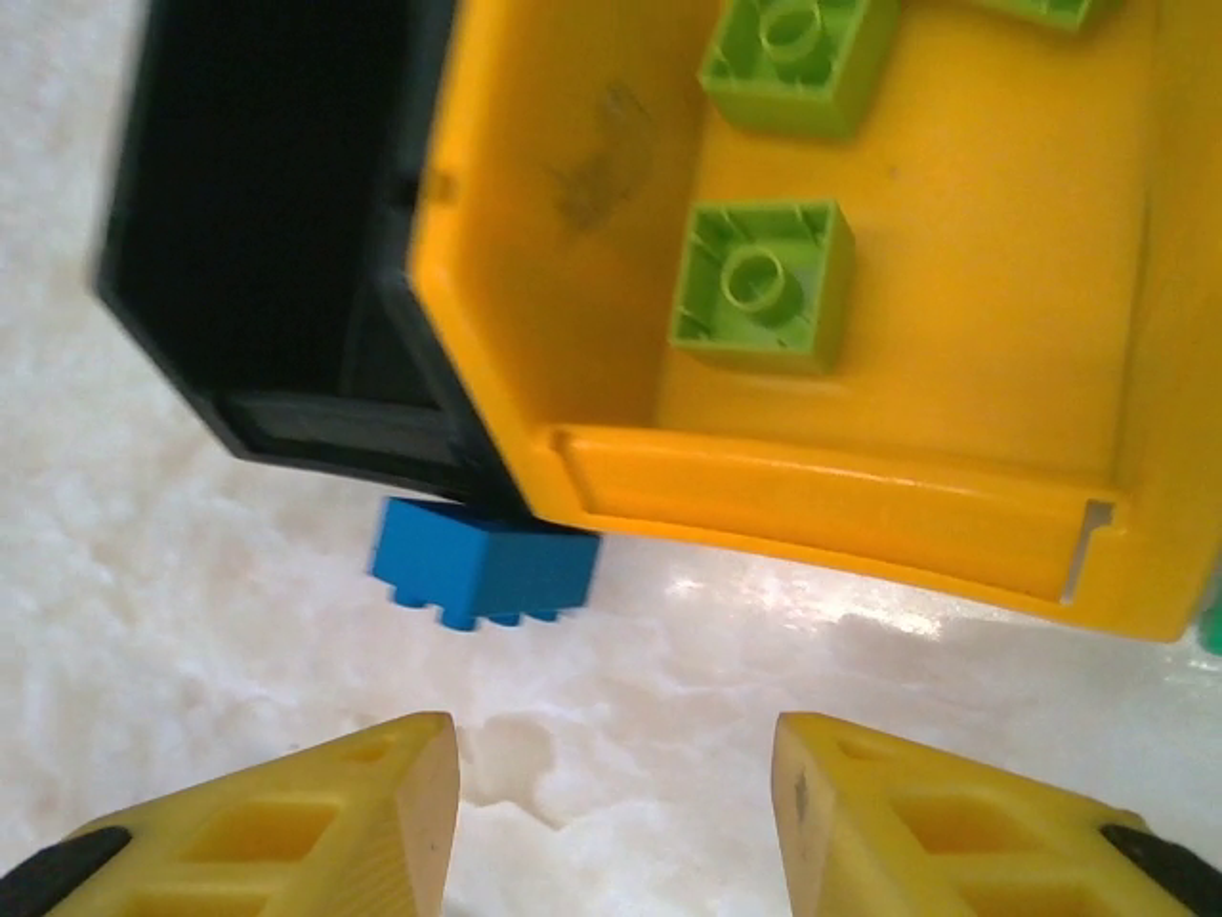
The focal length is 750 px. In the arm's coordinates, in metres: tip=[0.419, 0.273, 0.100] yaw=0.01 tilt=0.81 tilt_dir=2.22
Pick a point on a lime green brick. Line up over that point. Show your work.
Lime green brick: at (766, 276)
Where the gripper would land: (820, 680)
Gap right in the picture ≈ -0.001 m
Gap up in the picture ≈ 0.087 m
Picture right, in the arm's axes = (cos(yaw), sin(yaw)) = (cos(0.01), sin(0.01)) = (1.000, 0.010)
Picture up, in the arm's axes = (-sin(yaw), cos(yaw)) = (-0.010, 1.000)
Move = gap right × picture right + gap up × picture up = -0.001 × (1.000, 0.010) + 0.087 × (-0.010, 1.000) = (-0.002, 0.087) m
New position = tip + move = (0.419, 0.273) + (-0.002, 0.087) = (0.417, 0.360) m
Distance to move = √((-0.002)² + 0.087²) = 0.087 m
Lined up to begin with (within 0.02 m)? 0.087 ≥ 0.02, so no
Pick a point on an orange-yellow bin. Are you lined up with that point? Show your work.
Orange-yellow bin: at (1024, 386)
Where the gripper would land: (820, 680)
Gap right in the picture ≈ 0.045 m
Gap up in the picture ≈ 0.060 m
Picture right, in the arm's axes = (cos(yaw), sin(yaw)) = (cos(0.01), sin(0.01)) = (1.000, 0.010)
Picture up, in the arm's axes = (-sin(yaw), cos(yaw)) = (-0.010, 1.000)
Move = gap right × picture right + gap up × picture up = 0.045 × (1.000, 0.010) + 0.060 × (-0.010, 1.000) = (0.044, 0.060) m
New position = tip + move = (0.419, 0.273) + (0.044, 0.060) = (0.463, 0.333) m
Distance to move = √(0.044² + 0.060²) = 0.074 m
Lined up (within 0.02 m)? 0.074 ≥ 0.02, so no
